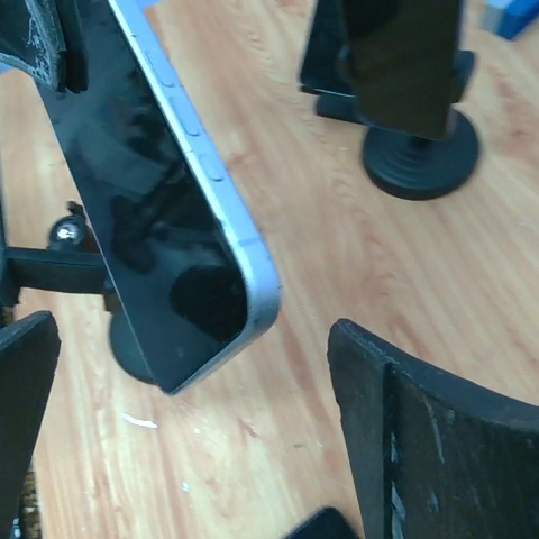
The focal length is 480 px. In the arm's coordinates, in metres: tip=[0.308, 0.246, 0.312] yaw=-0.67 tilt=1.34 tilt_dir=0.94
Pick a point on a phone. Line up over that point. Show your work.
Phone: pixel (190, 266)
Going straight down, the gripper lands at: (191, 325)
Offset right in the image ~ 0.010 m
Offset up in the image ~ -0.002 m
Image right, in the arm's axes = (cos(yaw), sin(yaw)) = (cos(-0.67), sin(-0.67)) = (0.784, -0.621)
Image up, in the arm's axes = (-sin(yaw), cos(yaw)) = (0.621, 0.784)
Move = offset right * image right + offset up * image up = 0.010 * (0.784, -0.621) + (-0.002) * (0.621, 0.784) = (0.007, -0.008) m
Target = tip + move = (0.308, 0.246) + (0.007, -0.008) = (0.315, 0.238) m
Length of the move = sqrt(0.007**2 + (-0.008)**2) = 0.011 m
Lined up already (within 0.02 m)? 0.011 < 0.02, so yes
